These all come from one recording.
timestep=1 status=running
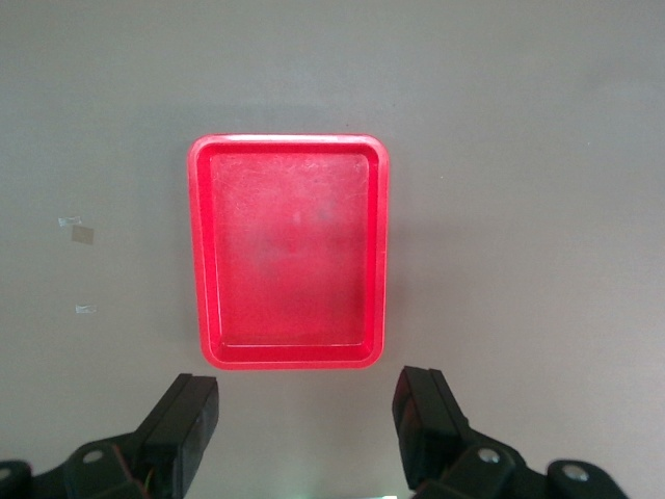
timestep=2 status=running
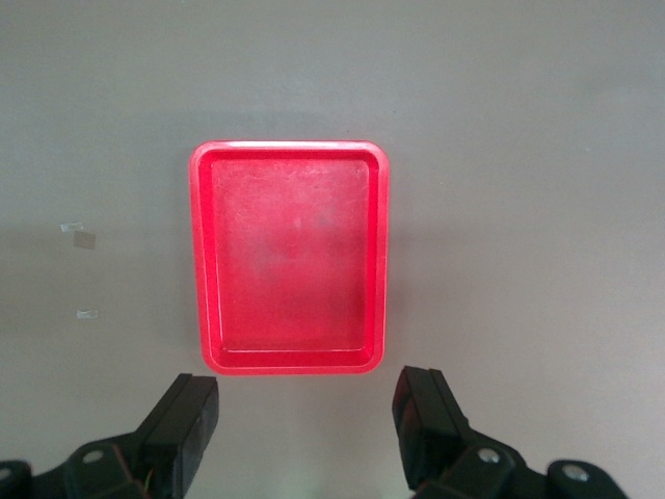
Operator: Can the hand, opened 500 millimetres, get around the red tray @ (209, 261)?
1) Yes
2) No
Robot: 1
